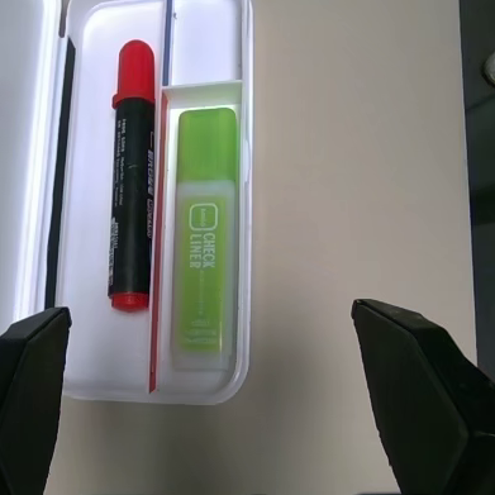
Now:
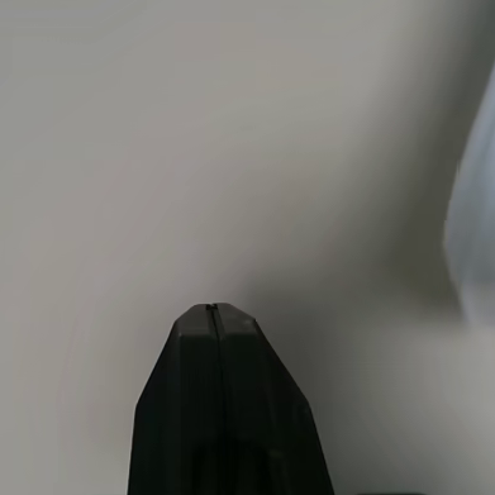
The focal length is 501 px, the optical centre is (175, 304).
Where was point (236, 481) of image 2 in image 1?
on the gripper
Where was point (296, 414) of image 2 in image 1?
on the gripper
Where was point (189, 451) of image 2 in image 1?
on the gripper
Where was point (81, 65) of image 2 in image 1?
out of view
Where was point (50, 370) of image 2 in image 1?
out of view
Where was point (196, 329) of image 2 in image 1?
on the gripper
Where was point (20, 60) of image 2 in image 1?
out of view
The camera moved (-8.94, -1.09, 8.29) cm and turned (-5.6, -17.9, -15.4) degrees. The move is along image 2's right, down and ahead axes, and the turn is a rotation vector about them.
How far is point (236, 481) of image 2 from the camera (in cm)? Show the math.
Same point in image 1: it moves with the camera, so can't triangulate
Depth ≈ 7.0 cm
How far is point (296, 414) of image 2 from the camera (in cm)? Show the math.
Same point in image 1: it moves with the camera, so can't triangulate
Depth ≈ 8.1 cm
